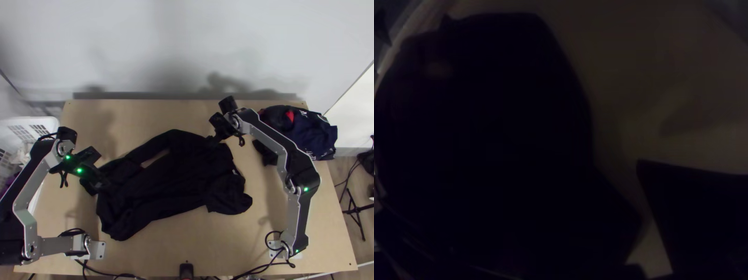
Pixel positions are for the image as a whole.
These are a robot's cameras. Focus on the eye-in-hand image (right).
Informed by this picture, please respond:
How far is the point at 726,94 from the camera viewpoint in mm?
117

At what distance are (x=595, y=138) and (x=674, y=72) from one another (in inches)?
3.94

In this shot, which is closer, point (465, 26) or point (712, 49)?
point (712, 49)

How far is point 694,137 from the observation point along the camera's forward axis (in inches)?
4.94

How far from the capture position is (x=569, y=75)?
0.146m

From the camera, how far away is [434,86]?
170 millimetres

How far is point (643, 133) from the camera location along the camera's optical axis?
0.139 metres

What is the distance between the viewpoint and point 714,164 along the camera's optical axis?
118 mm

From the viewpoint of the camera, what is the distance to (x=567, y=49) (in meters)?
0.161

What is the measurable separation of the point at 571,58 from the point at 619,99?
0.062 metres

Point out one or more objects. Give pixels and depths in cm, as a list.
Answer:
- dark cloth [482,103]: 15.1 cm

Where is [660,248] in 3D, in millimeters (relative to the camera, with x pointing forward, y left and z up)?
(122, -85, -104)

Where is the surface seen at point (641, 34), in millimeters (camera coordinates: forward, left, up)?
(146, -81, 108)

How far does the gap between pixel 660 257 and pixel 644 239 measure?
3.3cm

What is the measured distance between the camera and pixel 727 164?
11.3 centimetres

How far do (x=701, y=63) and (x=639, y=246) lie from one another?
0.611 ft
